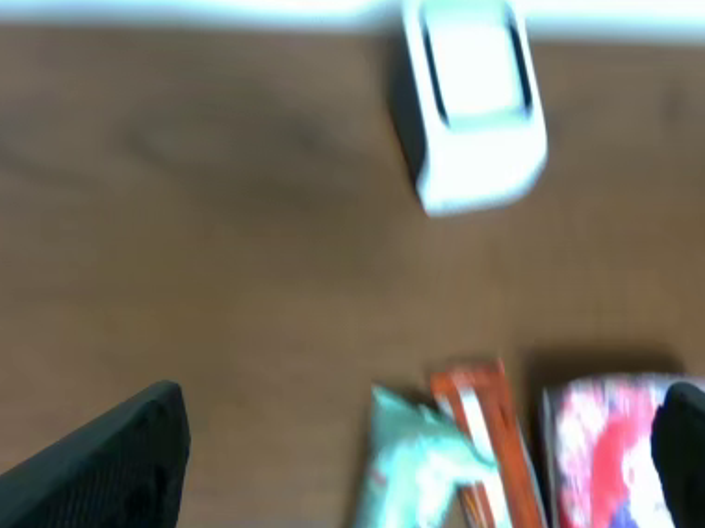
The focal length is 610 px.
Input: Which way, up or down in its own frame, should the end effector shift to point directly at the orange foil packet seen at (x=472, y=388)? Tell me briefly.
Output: Move the gripper down.
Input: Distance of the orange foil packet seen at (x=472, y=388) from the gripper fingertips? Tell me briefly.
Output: My estimate: 29.4 centimetres.
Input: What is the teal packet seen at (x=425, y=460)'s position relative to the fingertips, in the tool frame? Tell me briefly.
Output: About 0.3 centimetres right, 18.5 centimetres down and 15.0 centimetres forward.
